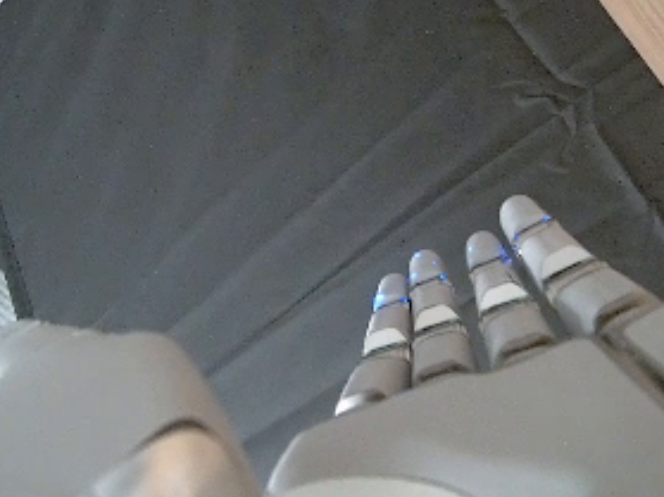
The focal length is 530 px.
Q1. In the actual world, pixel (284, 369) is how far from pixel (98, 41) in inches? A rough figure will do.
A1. 22 inches

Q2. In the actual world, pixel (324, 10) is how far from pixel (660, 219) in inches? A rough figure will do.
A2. 17 inches

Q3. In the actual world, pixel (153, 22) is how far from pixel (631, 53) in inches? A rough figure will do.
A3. 25 inches

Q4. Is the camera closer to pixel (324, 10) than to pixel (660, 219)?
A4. No

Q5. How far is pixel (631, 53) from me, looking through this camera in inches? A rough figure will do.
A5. 20 inches

